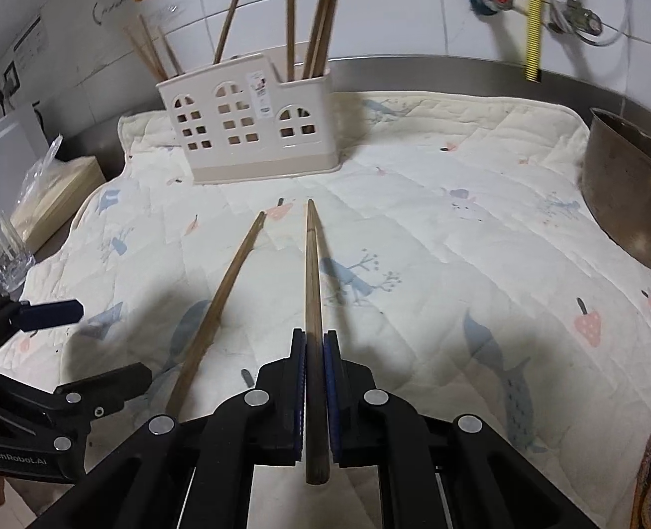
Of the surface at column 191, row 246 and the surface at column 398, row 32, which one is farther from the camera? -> surface at column 398, row 32
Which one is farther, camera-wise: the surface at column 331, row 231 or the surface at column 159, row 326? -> surface at column 331, row 231
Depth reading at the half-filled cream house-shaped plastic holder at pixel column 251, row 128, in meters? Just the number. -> 0.294
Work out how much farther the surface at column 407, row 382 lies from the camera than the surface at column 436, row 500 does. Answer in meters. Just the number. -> 0.104
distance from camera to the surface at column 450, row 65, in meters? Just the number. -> 0.306
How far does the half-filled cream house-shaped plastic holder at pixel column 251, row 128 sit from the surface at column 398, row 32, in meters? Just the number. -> 0.236
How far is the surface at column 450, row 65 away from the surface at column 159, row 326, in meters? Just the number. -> 0.424
